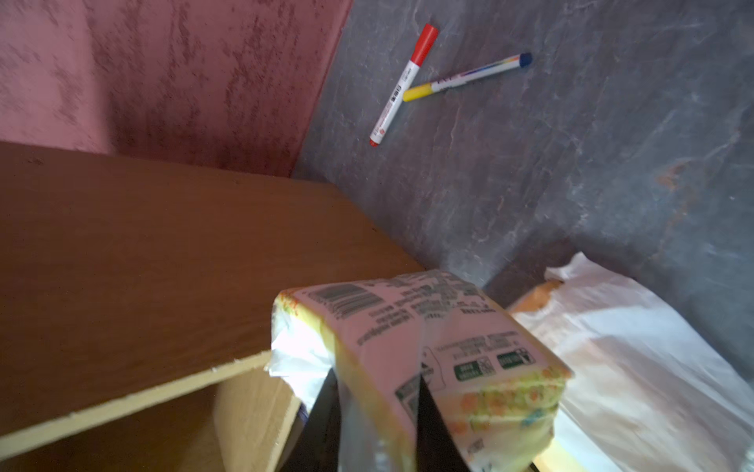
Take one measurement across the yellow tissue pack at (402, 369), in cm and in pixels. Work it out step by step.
Real size ≈ 12.0 cm
Opposite edges: (268, 368), (570, 372)
Size in the image = sqrt((570 - 268)^2 + (372 - 368)^2) = 302 px
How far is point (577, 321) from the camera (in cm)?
17.2
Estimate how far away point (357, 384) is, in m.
0.08
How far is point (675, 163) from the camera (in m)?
0.18
